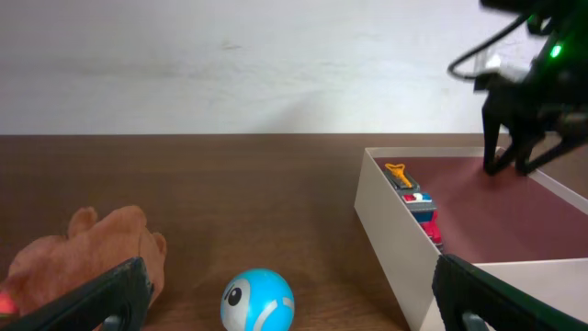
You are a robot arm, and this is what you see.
Looking down the gripper's axis, the fingertips are behind the blue ball seen at (258,298) by 8.3 centimetres.
The lateral and vertical move bringing the gripper in line with the blue ball seen at (258,298) is 2.6 centimetres to the left and 11.2 centimetres down.
From the hand's current position, the brown plush seen at (60,262) is to the left.
Counting only the direction the gripper points, the brown plush seen at (60,262) is ahead of the jaw tips by 9.6 centimetres.
